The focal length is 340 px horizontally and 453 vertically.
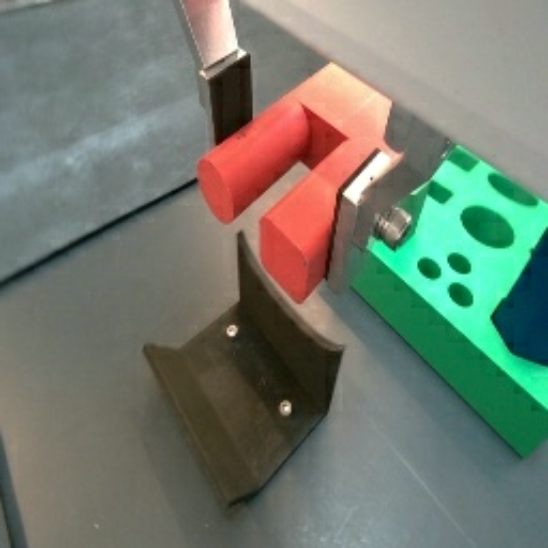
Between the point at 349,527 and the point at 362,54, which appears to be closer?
the point at 362,54

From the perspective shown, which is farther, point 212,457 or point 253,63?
point 253,63

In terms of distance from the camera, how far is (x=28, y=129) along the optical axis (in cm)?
36.8

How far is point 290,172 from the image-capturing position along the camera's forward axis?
47.5cm

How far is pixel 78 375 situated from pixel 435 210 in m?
0.378

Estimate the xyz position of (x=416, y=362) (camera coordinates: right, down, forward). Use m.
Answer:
(0.142, 0.064, 0.317)

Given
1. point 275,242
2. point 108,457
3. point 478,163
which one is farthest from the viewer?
point 478,163

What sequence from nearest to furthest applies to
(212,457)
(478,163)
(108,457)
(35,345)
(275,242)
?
(275,242) → (212,457) → (108,457) → (35,345) → (478,163)

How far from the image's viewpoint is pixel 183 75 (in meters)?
0.453

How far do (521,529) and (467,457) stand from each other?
1.78 inches

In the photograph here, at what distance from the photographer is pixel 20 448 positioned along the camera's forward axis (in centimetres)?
26.5

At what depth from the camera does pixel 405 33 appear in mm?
66

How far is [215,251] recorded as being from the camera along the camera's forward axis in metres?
0.388

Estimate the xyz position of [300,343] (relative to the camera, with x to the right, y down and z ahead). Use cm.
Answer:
(2.7, 4.2, 26.9)

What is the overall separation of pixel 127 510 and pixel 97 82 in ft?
1.184

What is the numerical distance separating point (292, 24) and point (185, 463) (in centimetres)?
25.0

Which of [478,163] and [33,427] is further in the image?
[478,163]

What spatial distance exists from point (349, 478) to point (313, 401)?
52mm

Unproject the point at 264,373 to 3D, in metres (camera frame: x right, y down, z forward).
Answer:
(-0.003, 0.067, 0.298)

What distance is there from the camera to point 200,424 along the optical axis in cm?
25.1

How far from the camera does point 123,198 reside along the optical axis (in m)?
0.406

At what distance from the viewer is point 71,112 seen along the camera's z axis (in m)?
0.388

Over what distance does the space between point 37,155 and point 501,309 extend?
1.562ft
